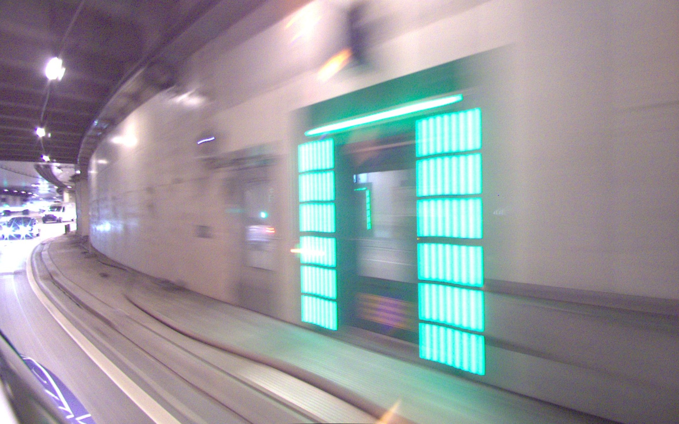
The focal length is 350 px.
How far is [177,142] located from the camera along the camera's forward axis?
6858 millimetres

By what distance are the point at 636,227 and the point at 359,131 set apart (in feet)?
7.76

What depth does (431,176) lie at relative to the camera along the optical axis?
353 cm

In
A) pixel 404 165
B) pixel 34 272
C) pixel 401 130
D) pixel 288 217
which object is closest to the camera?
pixel 401 130

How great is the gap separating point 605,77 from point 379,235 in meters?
2.40

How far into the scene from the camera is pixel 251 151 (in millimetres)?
4673

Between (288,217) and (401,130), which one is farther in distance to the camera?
(288,217)

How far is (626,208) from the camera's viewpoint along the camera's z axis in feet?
7.32

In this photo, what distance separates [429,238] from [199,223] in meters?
4.28

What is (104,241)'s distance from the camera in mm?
12748

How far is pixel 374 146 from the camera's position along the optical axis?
3.88 meters

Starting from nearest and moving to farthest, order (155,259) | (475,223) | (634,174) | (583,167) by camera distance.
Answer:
(634,174), (583,167), (475,223), (155,259)

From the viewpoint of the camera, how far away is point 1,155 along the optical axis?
20119mm

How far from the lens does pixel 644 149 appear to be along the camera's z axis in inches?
85.4

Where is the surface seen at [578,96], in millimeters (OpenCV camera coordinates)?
(1649, -750, 2382)

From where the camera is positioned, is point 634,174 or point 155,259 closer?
point 634,174

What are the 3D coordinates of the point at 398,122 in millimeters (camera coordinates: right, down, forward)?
(612, -813, 3342)

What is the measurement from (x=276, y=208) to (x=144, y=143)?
5464 mm

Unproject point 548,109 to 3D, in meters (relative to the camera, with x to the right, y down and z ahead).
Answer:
(1.52, -0.70, 2.50)

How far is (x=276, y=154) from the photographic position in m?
4.62

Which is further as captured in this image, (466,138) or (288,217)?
(288,217)

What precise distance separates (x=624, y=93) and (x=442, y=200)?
4.53ft

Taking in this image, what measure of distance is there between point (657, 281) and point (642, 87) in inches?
45.4
